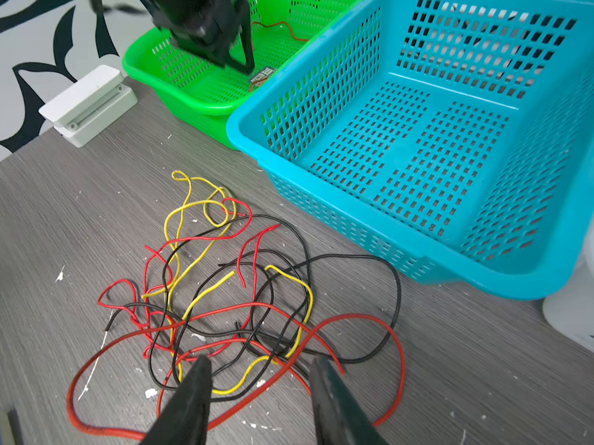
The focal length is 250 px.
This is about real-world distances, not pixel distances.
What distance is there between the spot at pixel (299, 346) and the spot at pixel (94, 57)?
66.5 centimeters
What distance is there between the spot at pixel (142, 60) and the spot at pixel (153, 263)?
29.4 centimeters
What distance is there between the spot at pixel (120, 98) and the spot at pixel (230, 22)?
28.4 centimeters
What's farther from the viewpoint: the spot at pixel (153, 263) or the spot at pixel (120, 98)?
the spot at pixel (120, 98)
